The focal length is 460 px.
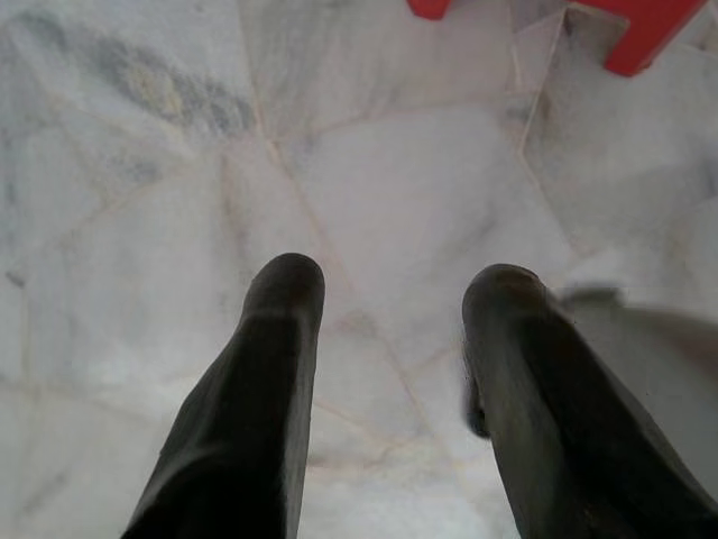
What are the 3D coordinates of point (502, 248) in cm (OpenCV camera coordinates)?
(19.6, -3.0, 63.5)

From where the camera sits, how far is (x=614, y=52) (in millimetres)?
587

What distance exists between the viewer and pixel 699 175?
0.620m

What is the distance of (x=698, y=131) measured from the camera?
620mm

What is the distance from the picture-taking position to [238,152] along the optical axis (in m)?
0.656

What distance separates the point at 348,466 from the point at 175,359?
0.296 meters

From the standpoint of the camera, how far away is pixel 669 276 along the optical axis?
0.624 metres

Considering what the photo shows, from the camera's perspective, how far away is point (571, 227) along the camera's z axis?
630mm

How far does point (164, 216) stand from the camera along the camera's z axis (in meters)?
0.665

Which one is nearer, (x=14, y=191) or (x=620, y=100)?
(x=620, y=100)

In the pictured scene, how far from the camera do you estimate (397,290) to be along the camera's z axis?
643 millimetres

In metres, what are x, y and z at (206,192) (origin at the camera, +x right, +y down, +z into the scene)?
(-0.224, -0.113, 0.660)

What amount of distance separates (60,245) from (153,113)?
0.242 metres

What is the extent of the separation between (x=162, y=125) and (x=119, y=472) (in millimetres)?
519

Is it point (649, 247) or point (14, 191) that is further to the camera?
point (14, 191)

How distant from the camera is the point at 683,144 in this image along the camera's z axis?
2.037ft

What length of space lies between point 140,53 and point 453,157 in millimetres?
483

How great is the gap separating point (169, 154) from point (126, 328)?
26.5 centimetres

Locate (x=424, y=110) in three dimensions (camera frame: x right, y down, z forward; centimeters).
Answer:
(8.9, -22.4, 63.9)

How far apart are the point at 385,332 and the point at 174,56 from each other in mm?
506
